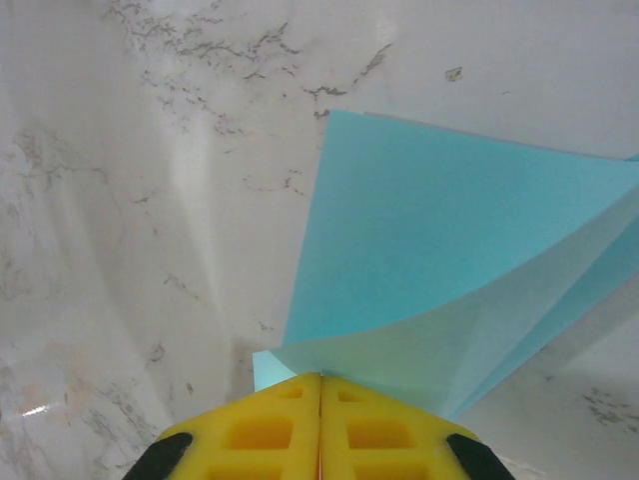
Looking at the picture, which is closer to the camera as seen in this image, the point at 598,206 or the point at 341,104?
the point at 598,206

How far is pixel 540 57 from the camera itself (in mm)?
85

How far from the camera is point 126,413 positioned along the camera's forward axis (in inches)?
8.00

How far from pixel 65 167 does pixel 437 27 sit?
0.219 metres

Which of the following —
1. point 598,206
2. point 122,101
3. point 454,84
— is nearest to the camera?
point 598,206

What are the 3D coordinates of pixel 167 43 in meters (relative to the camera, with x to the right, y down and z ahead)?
(-0.064, -0.083, 0.163)

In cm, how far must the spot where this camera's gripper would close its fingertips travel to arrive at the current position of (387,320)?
2.4

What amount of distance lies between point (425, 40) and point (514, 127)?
1.28 inches

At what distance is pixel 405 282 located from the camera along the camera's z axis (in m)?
0.095

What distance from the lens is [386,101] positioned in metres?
0.107

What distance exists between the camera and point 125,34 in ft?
0.594

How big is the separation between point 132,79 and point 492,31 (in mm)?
157

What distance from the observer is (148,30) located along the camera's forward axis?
0.557ft

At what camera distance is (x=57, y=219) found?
237 mm

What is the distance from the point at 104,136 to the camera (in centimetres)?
19.8

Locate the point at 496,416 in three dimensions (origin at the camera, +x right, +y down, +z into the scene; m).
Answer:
(0.043, 0.042, 0.095)

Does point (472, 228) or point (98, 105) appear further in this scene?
point (98, 105)

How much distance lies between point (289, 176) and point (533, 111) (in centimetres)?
7.2

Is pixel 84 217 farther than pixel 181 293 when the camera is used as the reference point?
Yes

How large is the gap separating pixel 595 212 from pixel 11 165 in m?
0.341

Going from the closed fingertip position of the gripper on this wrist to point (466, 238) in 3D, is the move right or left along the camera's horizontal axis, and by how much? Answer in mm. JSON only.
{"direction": "right", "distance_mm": 31}

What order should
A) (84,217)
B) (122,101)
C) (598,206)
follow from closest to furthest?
(598,206) < (122,101) < (84,217)

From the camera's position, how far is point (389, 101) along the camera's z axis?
0.350ft

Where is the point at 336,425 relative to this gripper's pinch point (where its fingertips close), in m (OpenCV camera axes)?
(0.002, -0.005, -0.026)

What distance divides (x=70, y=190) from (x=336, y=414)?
221mm

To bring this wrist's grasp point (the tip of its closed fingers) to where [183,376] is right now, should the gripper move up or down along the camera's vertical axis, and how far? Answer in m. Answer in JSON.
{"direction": "down", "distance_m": 0.022}

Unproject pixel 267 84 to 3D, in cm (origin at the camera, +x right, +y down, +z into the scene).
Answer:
(-1.8, -5.3, 13.2)
